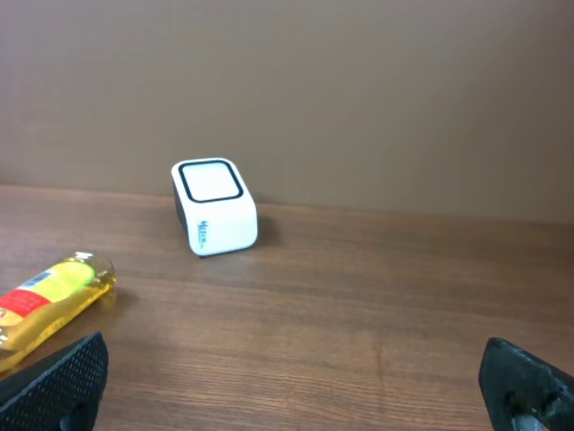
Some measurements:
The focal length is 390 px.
Compute the lateral displacement of the bottle from the center of the fingertips.
a: 22.5 cm right b: 22.5 cm left
b
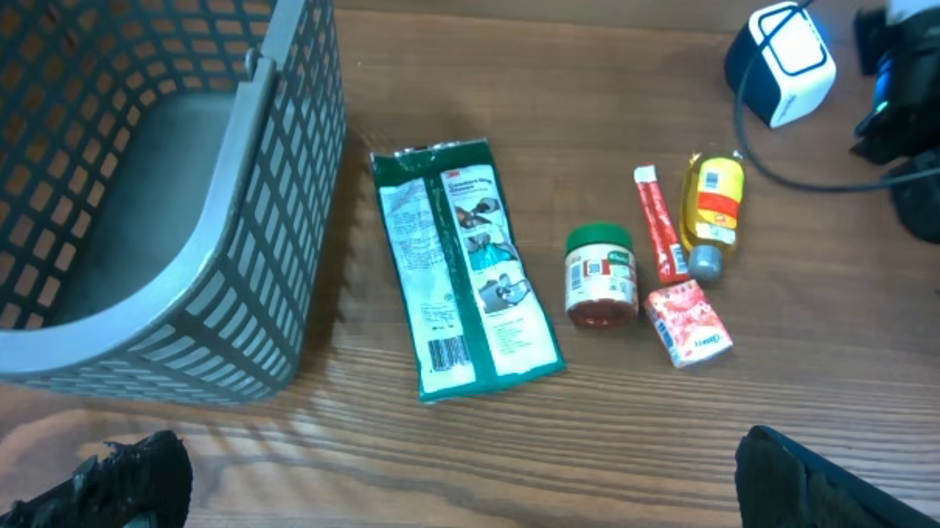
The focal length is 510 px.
Compute the lateral displacement of the barcode @ column 448, row 350 from the center of the fingertips.
a: 2.6 cm right b: 2.6 cm left
b
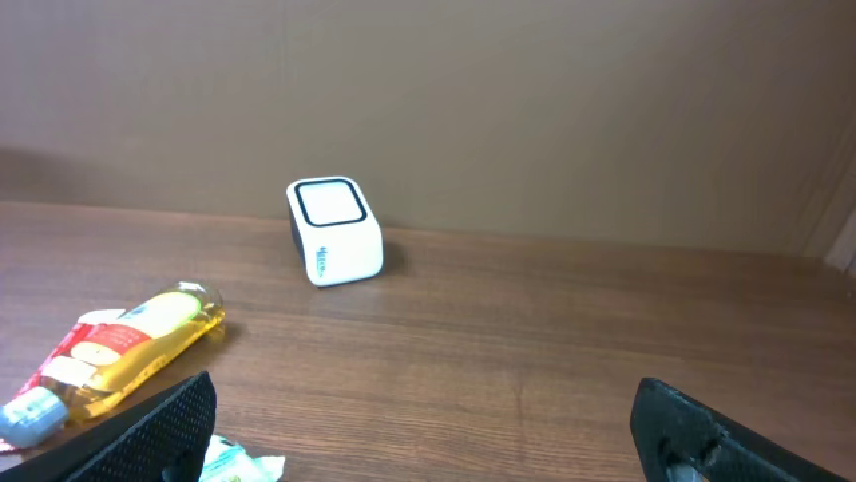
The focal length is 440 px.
Compute the lateral displacement of the bottle from the center of the fingertips.
a: 22.7 cm right b: 22.7 cm left
b
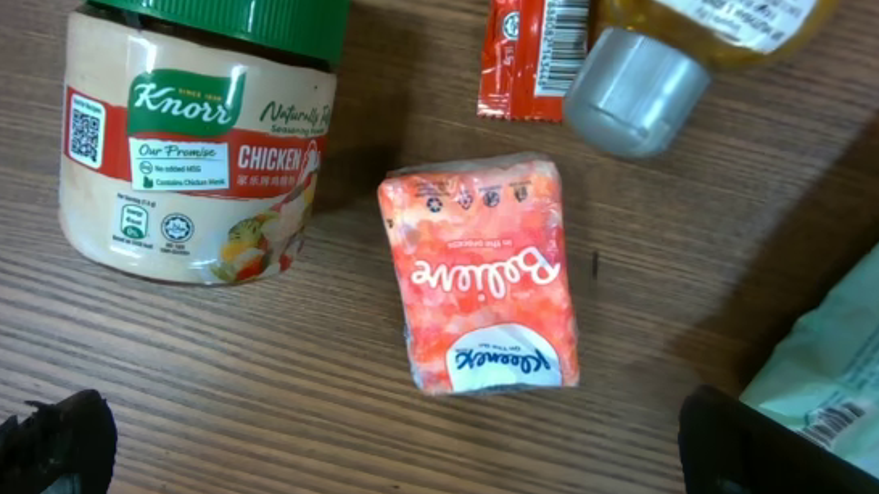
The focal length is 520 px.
Compute the lateral displacement of the teal packet from the center of the fingertips.
a: 13.1 cm left b: 13.1 cm right
b
